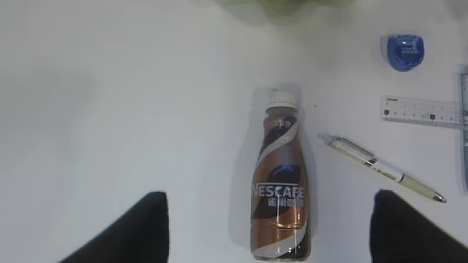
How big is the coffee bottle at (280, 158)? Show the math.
Real size ≈ 16.2 cm
Edge pixels: (280, 92), (280, 260)
Size in pixels = 260 - 92 = 168 px
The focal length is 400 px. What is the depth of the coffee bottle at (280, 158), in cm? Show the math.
Distance from the camera = focal length × real size / size in pixels = 400 × 16.2 / 168 = 38.6 cm
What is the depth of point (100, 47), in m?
0.444
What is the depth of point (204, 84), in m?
0.444
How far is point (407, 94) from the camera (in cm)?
45.8
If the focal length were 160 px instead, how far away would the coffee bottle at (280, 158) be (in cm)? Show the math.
Distance from the camera = focal length × real size / size in pixels = 160 × 16.2 / 168 = 15.4 cm
